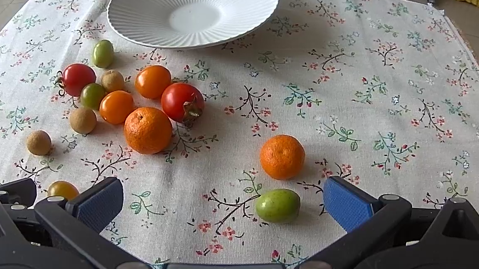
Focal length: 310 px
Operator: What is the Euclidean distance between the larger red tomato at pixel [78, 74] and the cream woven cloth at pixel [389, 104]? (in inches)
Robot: approximately 13 inches
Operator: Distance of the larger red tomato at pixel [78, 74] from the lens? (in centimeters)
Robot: approximately 30 centimeters
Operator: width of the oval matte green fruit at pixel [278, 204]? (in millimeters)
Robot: approximately 34 millimeters
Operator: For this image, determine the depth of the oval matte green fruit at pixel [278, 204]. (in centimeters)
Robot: approximately 22 centimeters
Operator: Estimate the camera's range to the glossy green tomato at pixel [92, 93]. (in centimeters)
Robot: approximately 29 centimeters
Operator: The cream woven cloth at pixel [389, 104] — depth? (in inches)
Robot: approximately 12 inches
